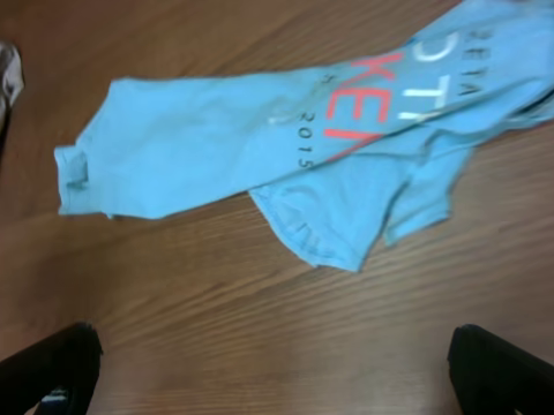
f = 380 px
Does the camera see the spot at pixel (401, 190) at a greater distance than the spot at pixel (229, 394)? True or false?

false

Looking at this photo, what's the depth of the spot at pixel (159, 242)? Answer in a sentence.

The depth of the spot at pixel (159, 242) is 0.495 metres.

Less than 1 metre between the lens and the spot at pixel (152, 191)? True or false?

true

